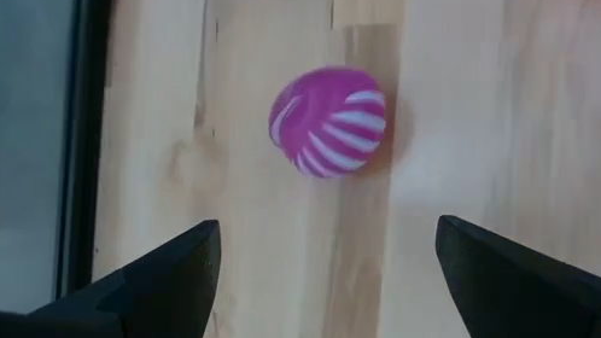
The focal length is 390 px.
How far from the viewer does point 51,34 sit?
0.329 m

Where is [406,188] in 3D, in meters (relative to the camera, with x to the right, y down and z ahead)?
(0.051, 0.010, 0.192)

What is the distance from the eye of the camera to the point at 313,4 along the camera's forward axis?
21.7 cm

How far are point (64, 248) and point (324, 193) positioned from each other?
218 mm

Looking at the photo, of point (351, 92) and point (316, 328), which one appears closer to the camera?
point (351, 92)

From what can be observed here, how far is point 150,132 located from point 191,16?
0.277ft

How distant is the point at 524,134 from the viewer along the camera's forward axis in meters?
0.169

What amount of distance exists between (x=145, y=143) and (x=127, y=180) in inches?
1.28

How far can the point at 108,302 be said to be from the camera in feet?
0.201

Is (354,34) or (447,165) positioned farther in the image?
(354,34)

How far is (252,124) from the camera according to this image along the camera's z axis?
234 mm

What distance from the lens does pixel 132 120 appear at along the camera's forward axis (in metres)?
0.282

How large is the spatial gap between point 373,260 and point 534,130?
9.3 centimetres

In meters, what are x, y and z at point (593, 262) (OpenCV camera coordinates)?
(0.117, 0.037, 0.157)

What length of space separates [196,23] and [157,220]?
0.136 meters

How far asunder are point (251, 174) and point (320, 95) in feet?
0.279

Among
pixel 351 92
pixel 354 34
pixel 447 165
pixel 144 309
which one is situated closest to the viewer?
pixel 144 309

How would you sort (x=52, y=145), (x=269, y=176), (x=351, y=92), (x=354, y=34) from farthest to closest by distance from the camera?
(x=52, y=145)
(x=269, y=176)
(x=354, y=34)
(x=351, y=92)

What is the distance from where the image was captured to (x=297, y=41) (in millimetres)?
221

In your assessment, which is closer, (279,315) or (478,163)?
(478,163)

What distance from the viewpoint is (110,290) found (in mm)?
65

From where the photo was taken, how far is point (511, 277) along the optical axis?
0.076 meters

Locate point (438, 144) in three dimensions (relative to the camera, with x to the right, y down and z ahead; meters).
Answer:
(0.065, -0.012, 0.185)
